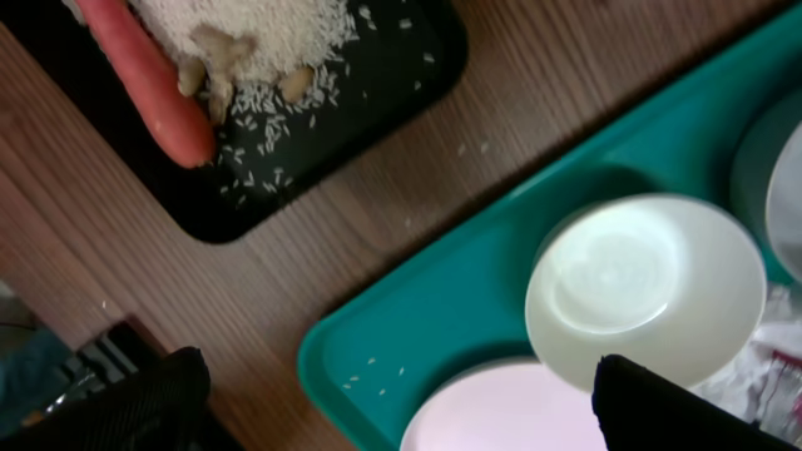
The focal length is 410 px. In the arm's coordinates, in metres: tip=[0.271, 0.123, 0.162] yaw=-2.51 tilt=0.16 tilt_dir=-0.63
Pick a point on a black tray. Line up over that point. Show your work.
Black tray: pixel (394, 83)
Where the gripper would land: (414, 200)
Gap right in the image ≈ -0.013 m
Gap up in the image ≈ 0.070 m
Image right, in the arm's axes = (cos(yaw), sin(yaw)) = (cos(-2.51), sin(-2.51)) = (-0.807, -0.590)
Image up, in the arm's axes = (-sin(yaw), cos(yaw)) = (0.590, -0.807)
Move = gap right · image right + gap up · image up = -0.013 · (-0.807, -0.590) + 0.070 · (0.590, -0.807) = (0.052, -0.049) m
Target = tip + move = (0.271, 0.123) + (0.052, -0.049) = (0.323, 0.074) m
Length of the move = √(0.052² + (-0.049)²) = 0.071 m
Lined up before moving (within 0.02 m)? 0.071 ≥ 0.02, so no
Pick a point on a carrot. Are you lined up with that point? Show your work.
Carrot: pixel (171, 113)
Where the gripper would land: (414, 200)
Gap right in the image ≈ -0.133 m
Gap up in the image ≈ 0.053 m
Image right, in the arm's axes = (cos(yaw), sin(yaw)) = (cos(-2.51), sin(-2.51)) = (-0.807, -0.590)
Image up, in the arm's axes = (-sin(yaw), cos(yaw)) = (0.590, -0.807)
Move = gap right · image right + gap up · image up = -0.133 · (-0.807, -0.590) + 0.053 · (0.590, -0.807) = (0.139, 0.036) m
Target = tip + move = (0.271, 0.123) + (0.139, 0.036) = (0.410, 0.159) m
Length of the move = √(0.139² + 0.036²) = 0.144 m
Lined up (within 0.02 m)? 0.144 ≥ 0.02, so no
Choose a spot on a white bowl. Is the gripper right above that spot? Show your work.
White bowl: pixel (647, 292)
Where the gripper would land: (414, 200)
Gap right in the image ≈ 0.149 m
Gap up in the image ≈ -0.053 m
Image right, in the arm's axes = (cos(yaw), sin(yaw)) = (cos(-2.51), sin(-2.51)) = (-0.807, -0.590)
Image up, in the arm's axes = (-sin(yaw), cos(yaw)) = (0.590, -0.807)
Move = gap right · image right + gap up · image up = 0.149 · (-0.807, -0.590) + (-0.053) · (0.590, -0.807) = (-0.152, -0.045) m
Target = tip + move = (0.271, 0.123) + (-0.152, -0.045) = (0.119, 0.078) m
Length of the move = √((-0.152)² + (-0.045)²) = 0.159 m
Lined up (within 0.02 m)? 0.159 ≥ 0.02, so no
